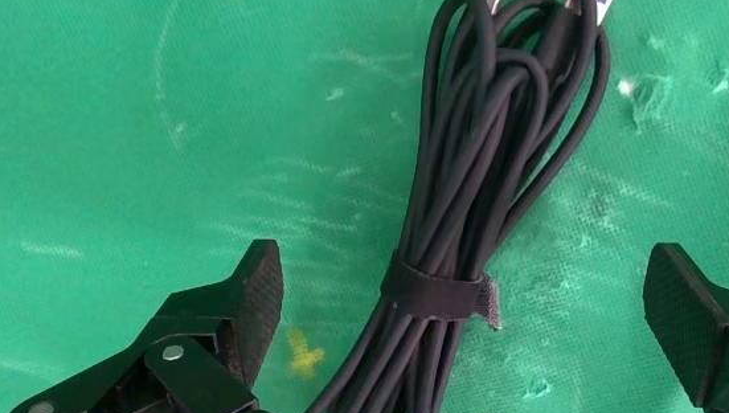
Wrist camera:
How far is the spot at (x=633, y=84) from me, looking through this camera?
15.9 cm
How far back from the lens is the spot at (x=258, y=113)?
17.7 cm
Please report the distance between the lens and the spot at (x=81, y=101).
18.4 cm
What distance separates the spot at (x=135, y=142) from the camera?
18.3 cm
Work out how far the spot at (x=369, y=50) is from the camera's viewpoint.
16.9 cm
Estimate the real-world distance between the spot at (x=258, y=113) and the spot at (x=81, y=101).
5.4 cm
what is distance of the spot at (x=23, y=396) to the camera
20.3 cm
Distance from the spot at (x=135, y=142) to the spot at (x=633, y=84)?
14.9 cm
